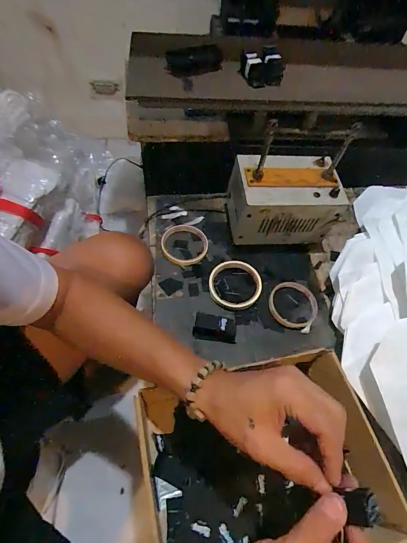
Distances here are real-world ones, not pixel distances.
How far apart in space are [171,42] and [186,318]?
58.4 cm

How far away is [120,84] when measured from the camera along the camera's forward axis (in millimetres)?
1108

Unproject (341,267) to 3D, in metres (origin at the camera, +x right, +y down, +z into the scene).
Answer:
(0.235, -0.007, 0.542)

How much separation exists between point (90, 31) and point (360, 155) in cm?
89.9

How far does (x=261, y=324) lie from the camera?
52.3 cm

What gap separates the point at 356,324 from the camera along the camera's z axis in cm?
49.8

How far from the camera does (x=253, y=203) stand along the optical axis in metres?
0.50

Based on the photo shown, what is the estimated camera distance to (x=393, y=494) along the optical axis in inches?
13.95

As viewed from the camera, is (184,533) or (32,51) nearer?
(184,533)

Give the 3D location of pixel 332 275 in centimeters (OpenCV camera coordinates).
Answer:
(22.4, 0.7, 55.2)

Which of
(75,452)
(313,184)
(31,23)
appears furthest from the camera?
(31,23)

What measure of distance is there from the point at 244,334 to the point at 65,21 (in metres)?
1.16

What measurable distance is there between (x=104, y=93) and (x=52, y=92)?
303 mm

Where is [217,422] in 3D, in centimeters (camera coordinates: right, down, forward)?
(1.2, 13.5, 28.5)

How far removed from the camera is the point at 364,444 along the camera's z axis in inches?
14.88

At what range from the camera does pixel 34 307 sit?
0.35 m

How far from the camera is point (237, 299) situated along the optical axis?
0.54 m

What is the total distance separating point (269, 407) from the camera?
0.26 metres

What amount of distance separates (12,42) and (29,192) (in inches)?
36.49

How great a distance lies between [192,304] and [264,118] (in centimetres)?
39.8

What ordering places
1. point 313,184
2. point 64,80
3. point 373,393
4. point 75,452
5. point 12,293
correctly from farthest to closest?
point 64,80 > point 75,452 > point 313,184 > point 373,393 > point 12,293

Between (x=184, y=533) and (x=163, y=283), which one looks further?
(x=163, y=283)

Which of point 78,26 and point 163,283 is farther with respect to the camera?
point 78,26
